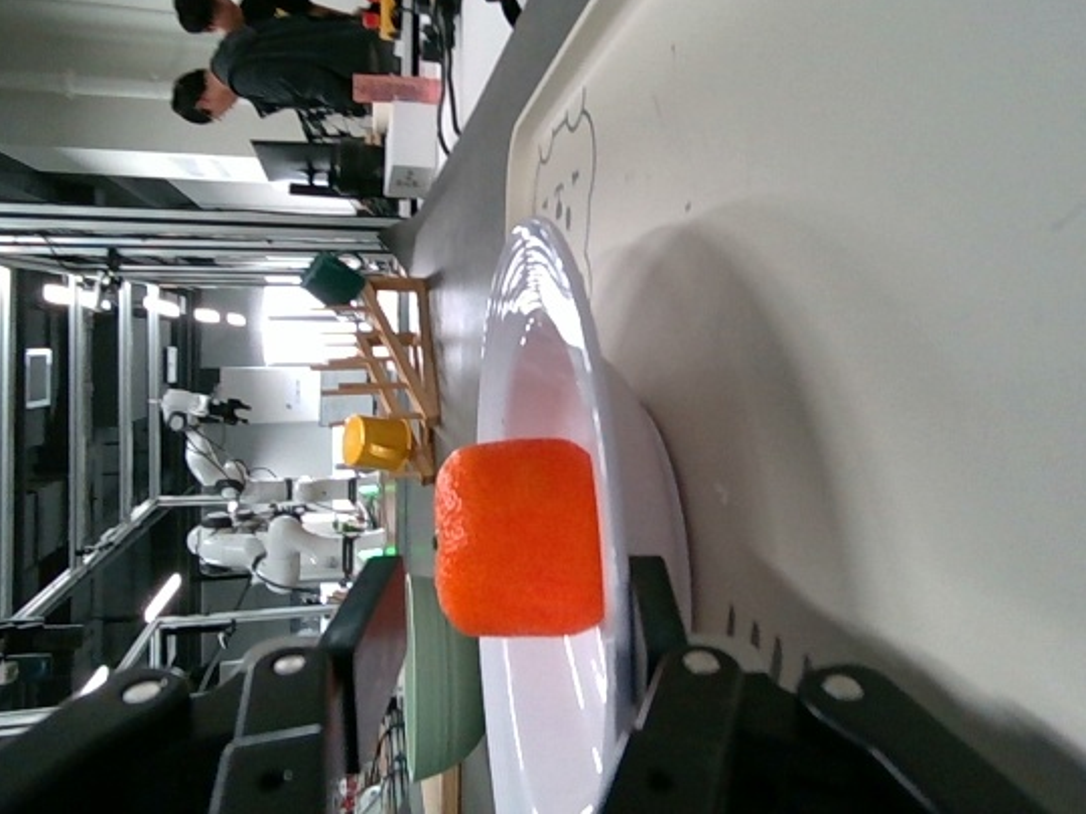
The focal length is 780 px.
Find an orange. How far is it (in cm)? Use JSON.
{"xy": [516, 520], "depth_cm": 22.5}
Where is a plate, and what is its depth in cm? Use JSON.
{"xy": [557, 692], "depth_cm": 28.8}
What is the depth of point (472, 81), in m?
0.753
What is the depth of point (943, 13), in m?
0.119
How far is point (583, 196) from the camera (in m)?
0.311
